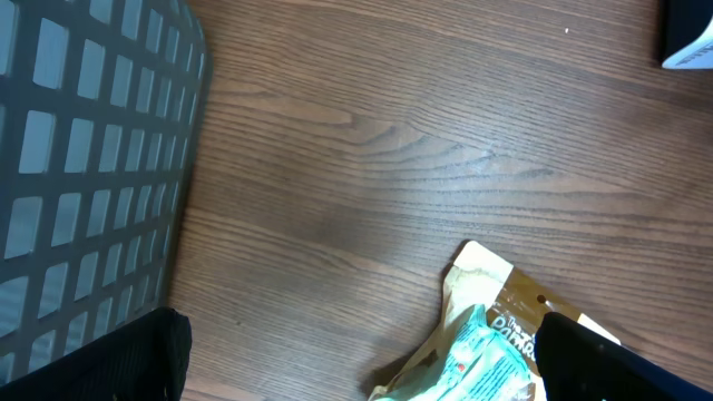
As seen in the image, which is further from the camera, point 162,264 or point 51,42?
point 162,264

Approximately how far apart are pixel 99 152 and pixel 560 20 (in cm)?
36.1

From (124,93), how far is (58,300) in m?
0.115

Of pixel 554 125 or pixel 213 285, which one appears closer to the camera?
pixel 554 125

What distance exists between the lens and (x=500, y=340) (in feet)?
0.934

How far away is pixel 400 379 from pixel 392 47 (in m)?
0.296

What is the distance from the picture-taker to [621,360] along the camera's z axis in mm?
68

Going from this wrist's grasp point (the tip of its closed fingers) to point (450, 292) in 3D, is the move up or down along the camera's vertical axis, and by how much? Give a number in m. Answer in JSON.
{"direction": "down", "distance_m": 0.046}

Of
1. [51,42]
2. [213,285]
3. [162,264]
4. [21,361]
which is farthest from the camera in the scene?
[213,285]

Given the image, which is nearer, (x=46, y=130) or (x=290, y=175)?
(x=46, y=130)

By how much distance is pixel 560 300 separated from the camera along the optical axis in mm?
312

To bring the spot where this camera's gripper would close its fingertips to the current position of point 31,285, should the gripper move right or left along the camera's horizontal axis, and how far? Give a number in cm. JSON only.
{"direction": "left", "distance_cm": 14.9}

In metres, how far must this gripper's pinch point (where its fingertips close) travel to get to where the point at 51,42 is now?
0.166

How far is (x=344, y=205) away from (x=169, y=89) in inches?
6.54

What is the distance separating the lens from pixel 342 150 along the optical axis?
0.328 meters

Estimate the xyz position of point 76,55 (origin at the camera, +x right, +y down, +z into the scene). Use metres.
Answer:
(-0.127, -0.065, 0.160)

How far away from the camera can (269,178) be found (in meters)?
0.333

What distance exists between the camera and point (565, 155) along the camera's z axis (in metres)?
0.320

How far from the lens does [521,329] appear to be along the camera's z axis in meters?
0.297

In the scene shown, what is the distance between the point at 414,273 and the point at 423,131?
0.129m

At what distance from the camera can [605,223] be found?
0.323m

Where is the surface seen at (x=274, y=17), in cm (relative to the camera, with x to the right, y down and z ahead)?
(-7.6, -16.5, 32.2)

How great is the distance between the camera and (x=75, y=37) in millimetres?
157

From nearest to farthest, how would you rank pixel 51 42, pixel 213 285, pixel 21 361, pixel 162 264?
pixel 51 42 < pixel 21 361 < pixel 162 264 < pixel 213 285

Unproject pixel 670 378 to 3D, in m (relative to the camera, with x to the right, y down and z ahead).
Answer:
(0.054, 0.031, 0.062)

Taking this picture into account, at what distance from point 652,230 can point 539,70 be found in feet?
0.576

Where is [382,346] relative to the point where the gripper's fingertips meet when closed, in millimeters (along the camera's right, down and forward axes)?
(23, 104, 247)
